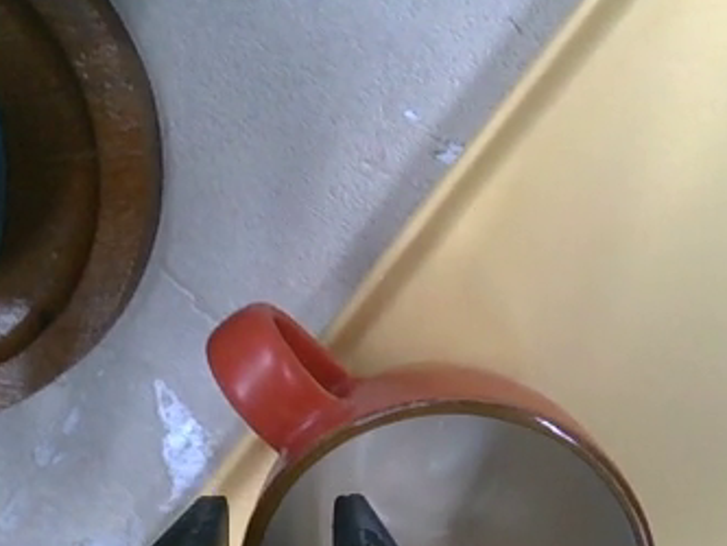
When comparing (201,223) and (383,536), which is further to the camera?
(201,223)

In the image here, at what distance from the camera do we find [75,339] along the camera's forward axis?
17.1 centimetres

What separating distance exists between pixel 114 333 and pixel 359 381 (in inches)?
2.57

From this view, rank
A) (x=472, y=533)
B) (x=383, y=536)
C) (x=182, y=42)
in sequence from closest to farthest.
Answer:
(x=383, y=536) → (x=472, y=533) → (x=182, y=42)

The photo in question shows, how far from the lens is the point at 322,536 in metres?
0.140

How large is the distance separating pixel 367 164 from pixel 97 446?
0.087 meters

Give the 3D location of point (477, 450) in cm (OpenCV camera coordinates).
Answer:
(2.0, 3.1, 14.6)

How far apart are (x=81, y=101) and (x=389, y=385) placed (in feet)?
0.264

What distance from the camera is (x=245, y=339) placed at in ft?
0.419

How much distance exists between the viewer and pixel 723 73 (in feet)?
0.543

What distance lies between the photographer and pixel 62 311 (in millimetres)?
170

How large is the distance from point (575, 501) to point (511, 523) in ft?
0.047

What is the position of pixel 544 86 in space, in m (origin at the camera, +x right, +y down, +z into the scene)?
(0.034, -0.034, 0.165)

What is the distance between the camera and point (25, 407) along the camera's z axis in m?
0.185

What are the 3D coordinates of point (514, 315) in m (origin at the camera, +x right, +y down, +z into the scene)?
(0.031, 0.009, 0.175)

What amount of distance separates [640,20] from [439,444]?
0.086m

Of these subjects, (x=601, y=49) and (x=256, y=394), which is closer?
(x=256, y=394)

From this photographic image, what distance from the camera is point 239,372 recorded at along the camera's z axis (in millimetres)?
127

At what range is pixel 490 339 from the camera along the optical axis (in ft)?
0.580

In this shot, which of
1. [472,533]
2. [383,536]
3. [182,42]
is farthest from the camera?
[182,42]

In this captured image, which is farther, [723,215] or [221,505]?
[723,215]

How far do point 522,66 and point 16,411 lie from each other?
0.426 feet

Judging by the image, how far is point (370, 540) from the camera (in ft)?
0.377
